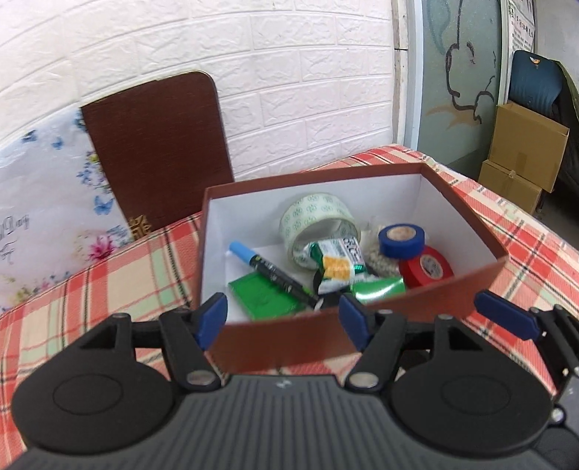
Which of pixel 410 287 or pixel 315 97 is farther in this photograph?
pixel 315 97

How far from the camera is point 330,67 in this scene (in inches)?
19.28

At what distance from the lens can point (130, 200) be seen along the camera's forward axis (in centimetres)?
38.8

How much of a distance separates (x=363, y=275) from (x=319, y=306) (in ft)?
0.189

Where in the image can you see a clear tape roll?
(320, 222)

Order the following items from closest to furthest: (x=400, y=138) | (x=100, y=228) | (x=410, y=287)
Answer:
(x=410, y=287), (x=100, y=228), (x=400, y=138)

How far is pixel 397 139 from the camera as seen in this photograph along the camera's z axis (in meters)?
0.697

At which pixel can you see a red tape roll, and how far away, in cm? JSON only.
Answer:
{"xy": [427, 270], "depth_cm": 28.7}

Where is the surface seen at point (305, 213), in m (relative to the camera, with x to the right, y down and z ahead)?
(0.017, -0.024, 0.309)

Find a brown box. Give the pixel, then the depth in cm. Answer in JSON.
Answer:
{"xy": [290, 339], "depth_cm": 19.7}

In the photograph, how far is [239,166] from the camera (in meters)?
0.499

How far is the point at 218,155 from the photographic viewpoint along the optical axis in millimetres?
439

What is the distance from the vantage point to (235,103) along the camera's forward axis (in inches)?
17.00

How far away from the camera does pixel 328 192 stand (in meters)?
0.334

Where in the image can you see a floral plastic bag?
(42, 203)

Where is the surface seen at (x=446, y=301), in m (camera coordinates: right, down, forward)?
(0.138, 0.059, 0.210)

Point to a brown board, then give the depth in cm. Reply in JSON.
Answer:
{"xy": [157, 152], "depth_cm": 37.8}

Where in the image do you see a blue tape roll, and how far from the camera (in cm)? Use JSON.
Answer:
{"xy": [401, 240], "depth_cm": 29.3}

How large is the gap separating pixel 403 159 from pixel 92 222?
2.002 feet

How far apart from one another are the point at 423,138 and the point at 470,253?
629 millimetres

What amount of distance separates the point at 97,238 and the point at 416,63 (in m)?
0.808

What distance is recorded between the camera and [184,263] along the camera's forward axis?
0.363 m

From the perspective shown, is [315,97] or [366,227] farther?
[315,97]
